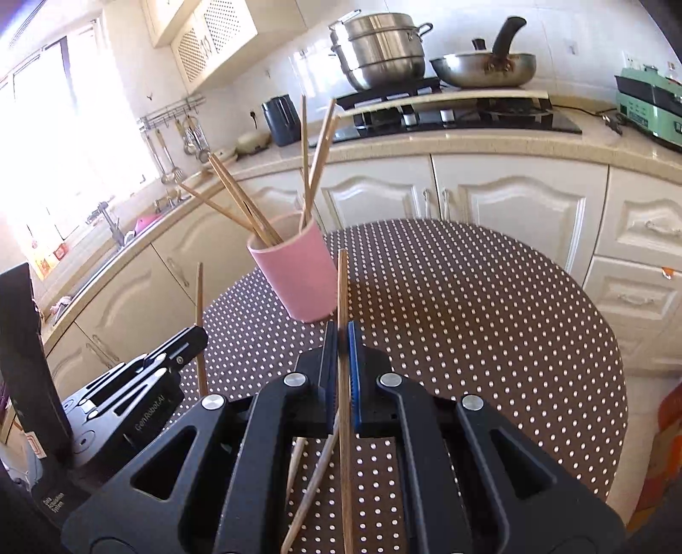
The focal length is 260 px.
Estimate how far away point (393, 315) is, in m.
0.283
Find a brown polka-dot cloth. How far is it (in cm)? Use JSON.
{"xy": [467, 310], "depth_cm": 25.4}
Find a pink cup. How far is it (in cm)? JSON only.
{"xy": [299, 268], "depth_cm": 27.4}
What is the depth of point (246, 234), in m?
1.098
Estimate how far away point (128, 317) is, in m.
0.699
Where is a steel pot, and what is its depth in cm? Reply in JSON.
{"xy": [498, 68], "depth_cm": 40.4}
